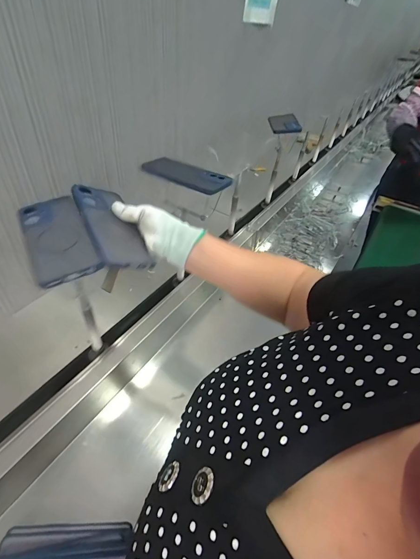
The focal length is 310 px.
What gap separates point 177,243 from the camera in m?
0.430

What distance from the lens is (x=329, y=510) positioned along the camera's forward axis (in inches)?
7.02

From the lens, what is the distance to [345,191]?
132.3 cm

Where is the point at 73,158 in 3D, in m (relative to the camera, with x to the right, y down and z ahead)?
(-0.273, -0.242, 0.612)

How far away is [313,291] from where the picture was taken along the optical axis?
358mm

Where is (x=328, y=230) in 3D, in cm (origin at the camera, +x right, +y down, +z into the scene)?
(40.9, -17.0, 106.7)

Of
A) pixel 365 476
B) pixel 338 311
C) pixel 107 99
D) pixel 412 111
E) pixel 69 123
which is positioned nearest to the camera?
pixel 365 476

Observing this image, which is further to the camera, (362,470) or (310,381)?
(310,381)

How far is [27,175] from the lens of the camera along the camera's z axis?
0.549m

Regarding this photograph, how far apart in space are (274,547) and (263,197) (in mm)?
1005

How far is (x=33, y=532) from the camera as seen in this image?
0.402m

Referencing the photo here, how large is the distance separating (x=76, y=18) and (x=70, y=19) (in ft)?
0.044

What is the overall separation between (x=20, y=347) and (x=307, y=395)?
2.070 ft

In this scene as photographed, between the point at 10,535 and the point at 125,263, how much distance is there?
1.275 ft

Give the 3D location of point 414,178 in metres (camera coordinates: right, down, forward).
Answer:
(0.770, -0.379, 1.168)

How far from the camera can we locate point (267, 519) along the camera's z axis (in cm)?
19.6

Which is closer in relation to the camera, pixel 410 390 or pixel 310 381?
pixel 410 390

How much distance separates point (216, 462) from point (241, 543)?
0.182ft

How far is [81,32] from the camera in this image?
1.759 feet

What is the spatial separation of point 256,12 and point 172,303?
907mm

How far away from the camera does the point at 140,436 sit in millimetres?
935

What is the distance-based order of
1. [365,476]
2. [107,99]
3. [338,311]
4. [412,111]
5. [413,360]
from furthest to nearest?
[412,111] > [107,99] > [338,311] > [413,360] > [365,476]

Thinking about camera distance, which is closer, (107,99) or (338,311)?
(338,311)
